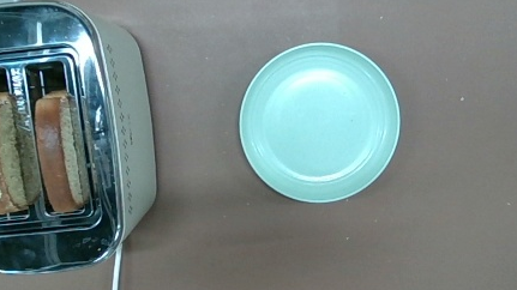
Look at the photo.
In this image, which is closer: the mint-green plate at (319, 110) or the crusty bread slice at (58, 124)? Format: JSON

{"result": "crusty bread slice"}

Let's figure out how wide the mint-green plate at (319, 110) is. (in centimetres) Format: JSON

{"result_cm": 19.8}

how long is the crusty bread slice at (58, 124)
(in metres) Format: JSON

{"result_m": 0.103}

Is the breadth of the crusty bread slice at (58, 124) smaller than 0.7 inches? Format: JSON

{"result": false}

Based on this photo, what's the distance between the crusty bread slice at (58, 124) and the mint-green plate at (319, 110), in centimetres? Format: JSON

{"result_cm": 32.3}

